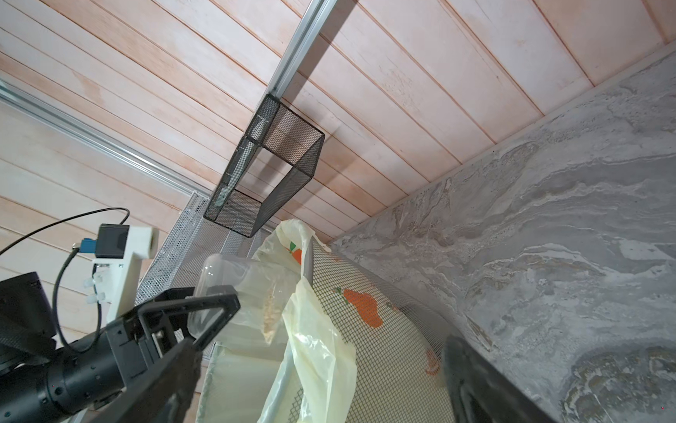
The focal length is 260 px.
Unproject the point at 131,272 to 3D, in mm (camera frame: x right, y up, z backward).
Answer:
(-196, -54, -236)

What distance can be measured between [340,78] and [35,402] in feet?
1.72

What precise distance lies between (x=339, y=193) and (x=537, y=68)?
0.45 meters

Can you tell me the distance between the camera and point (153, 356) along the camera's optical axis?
201 millimetres

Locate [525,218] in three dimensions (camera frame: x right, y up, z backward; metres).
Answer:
(0.267, -0.009, -0.390)

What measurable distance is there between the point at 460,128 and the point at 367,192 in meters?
0.26

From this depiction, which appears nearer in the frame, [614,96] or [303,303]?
[303,303]

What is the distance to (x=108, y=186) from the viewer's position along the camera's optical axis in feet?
2.20

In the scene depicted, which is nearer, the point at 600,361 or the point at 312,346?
the point at 312,346

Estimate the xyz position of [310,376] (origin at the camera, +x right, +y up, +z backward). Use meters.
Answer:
(-0.020, -0.110, -0.188)

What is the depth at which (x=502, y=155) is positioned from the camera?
0.46m

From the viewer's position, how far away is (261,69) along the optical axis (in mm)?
497

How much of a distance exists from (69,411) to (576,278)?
51.6 cm

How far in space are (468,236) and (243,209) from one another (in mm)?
559

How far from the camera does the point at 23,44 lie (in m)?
0.52

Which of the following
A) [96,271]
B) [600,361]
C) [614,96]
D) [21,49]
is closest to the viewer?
[96,271]

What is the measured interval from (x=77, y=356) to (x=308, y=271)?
0.20 meters

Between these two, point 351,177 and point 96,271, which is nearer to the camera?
point 96,271

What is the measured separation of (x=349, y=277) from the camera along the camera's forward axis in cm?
29.9

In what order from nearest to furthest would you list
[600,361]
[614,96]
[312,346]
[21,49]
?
[312,346], [600,361], [614,96], [21,49]

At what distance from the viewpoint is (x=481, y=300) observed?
392 millimetres

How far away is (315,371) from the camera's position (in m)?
0.19

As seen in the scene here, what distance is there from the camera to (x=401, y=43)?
0.42 meters
